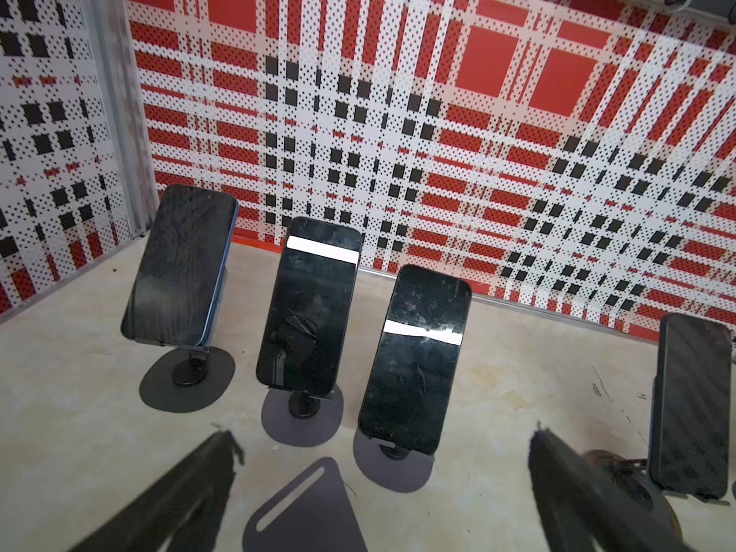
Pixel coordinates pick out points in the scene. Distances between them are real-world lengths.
From the point at (566,192), how far is the point at (244,391)? Roughly is fine.
Answer:
56 centimetres
What's the distance between the point at (410,47) and the point at (529,67)? Roughly is fine.
Answer:
17 centimetres
What distance is the point at (46,339) from the camera at? Roughly is fine.
Answer:
35 centimetres
For this image, determine the depth of the point at (566,192). Roughly is fine.
Answer:
52 centimetres
Tell me the distance from the viewpoint to the point at (480,50). Roughly is fine.
Answer:
43 centimetres
Is it the case that the point at (242,383) is closer to the camera than the point at (410,47)?
Answer:
yes
Depth estimate for the point at (244,391), please. Roughly is fine.
Answer:
34 centimetres
In the actual world, the point at (46,339) is how far from the point at (480,50)? Roughly is fine.
Answer:
62 centimetres
